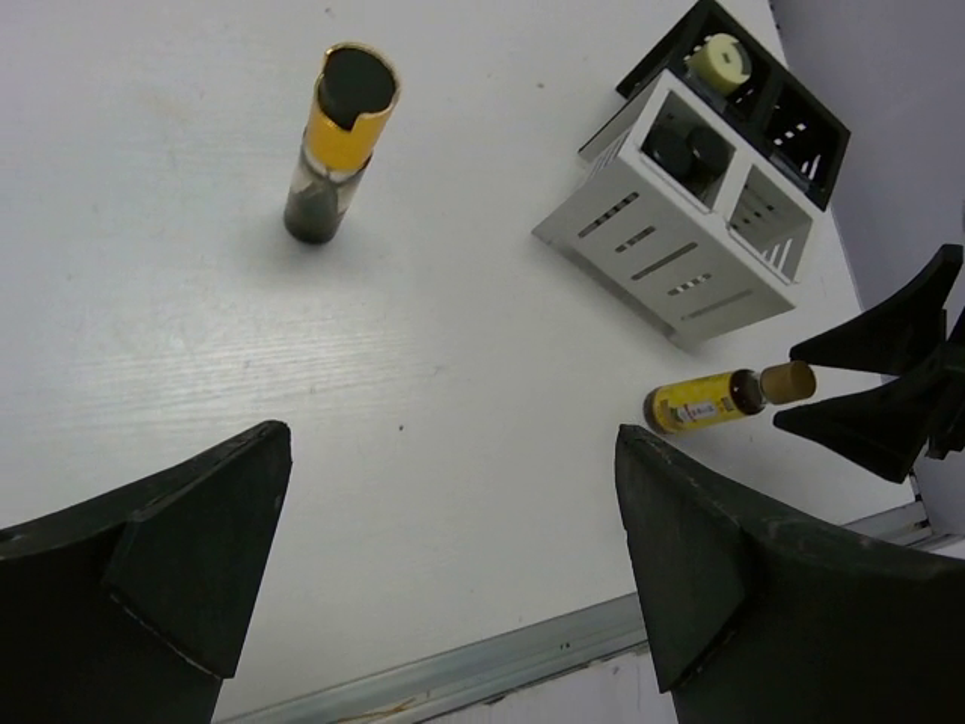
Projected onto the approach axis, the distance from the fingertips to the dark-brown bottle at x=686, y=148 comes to 333 mm.
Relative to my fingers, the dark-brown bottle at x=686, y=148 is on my right.
